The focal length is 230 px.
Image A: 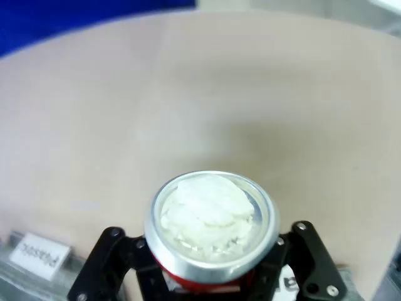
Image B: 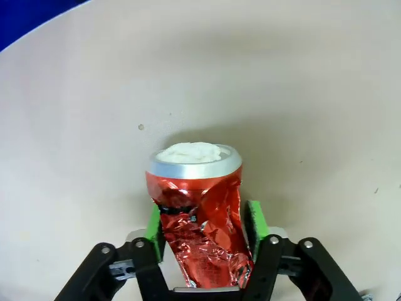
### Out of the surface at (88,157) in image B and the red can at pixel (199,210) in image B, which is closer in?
red can at pixel (199,210) in image B

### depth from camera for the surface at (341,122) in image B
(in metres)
0.141

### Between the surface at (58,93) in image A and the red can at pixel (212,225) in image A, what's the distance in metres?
0.286

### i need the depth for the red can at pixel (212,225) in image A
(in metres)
0.094

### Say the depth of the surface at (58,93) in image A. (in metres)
0.263

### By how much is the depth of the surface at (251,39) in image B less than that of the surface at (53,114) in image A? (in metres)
0.141

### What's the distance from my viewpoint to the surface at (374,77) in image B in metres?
0.130

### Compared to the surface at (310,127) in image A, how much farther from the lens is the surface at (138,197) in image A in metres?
0.044

